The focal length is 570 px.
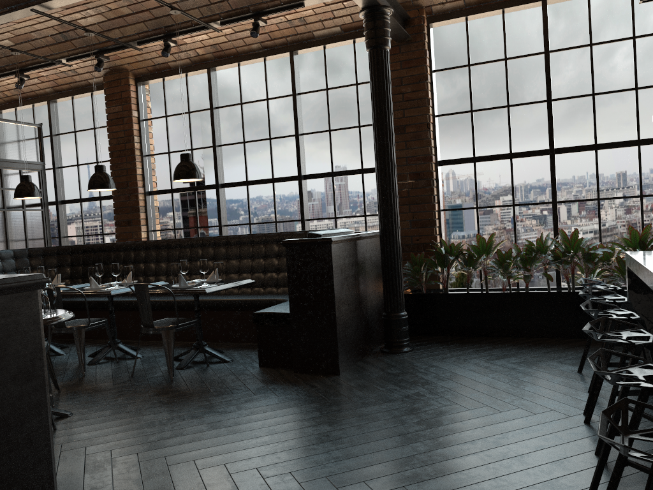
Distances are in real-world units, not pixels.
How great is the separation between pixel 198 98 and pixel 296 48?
160 centimetres

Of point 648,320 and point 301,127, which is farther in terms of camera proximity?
point 301,127

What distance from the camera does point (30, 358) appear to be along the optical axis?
2046 millimetres

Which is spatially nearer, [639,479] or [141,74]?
[639,479]

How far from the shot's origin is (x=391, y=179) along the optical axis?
17.5ft

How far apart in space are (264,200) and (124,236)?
222 cm

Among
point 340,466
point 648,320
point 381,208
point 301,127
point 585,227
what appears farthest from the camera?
point 301,127

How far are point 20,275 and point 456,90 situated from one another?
5.32 meters

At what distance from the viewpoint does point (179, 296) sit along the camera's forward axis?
22.3 feet

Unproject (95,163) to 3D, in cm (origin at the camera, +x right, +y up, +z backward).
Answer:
(-344, 122, -845)

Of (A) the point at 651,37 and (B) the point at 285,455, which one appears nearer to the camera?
(B) the point at 285,455

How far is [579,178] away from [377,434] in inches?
153

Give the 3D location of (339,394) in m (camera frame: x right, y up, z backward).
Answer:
(0.10, -1.11, -4.19)

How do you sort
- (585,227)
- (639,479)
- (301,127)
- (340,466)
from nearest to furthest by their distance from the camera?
(639,479) → (340,466) → (585,227) → (301,127)

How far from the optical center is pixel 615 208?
5.79 metres

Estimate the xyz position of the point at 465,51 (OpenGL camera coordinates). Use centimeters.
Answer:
(154, 214, -628)

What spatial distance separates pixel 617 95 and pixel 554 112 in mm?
604

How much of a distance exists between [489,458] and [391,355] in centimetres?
237

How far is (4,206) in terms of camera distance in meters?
8.03

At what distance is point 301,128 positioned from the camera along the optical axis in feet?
23.3

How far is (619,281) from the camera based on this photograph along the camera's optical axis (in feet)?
19.1

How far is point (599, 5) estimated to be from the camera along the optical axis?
5.74 metres

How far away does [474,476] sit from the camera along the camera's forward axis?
2.74 meters
